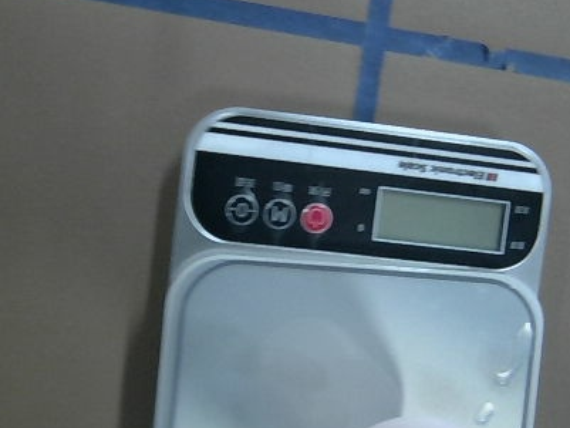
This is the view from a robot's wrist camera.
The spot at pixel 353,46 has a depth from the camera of 280 millimetres.
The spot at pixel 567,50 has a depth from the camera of 293 millimetres.
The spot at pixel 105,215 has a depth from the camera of 265 millimetres.
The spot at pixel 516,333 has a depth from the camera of 252 millimetres.
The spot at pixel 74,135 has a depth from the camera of 264 millimetres.
